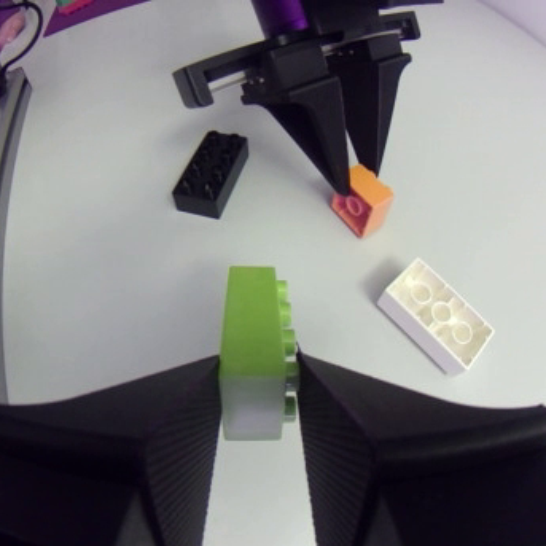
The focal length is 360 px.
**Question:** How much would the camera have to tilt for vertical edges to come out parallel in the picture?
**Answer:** 62 degrees.

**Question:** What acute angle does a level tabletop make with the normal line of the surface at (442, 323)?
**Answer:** 88 degrees.

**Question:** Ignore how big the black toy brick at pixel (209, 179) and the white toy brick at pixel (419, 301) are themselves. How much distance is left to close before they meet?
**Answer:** 108 mm.

